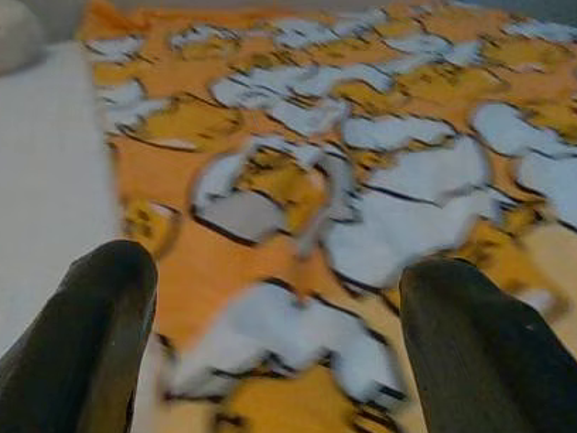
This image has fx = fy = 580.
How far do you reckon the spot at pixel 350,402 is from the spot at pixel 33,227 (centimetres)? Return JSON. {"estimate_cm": 32.7}
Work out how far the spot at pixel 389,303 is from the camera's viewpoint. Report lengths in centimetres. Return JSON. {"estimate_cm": 37.5}
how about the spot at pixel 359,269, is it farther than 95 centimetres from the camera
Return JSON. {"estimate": false}
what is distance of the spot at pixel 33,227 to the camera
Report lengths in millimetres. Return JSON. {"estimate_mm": 490}
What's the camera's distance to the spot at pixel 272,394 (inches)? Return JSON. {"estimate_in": 12.3}
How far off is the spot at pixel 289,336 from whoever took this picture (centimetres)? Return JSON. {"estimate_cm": 34.9}
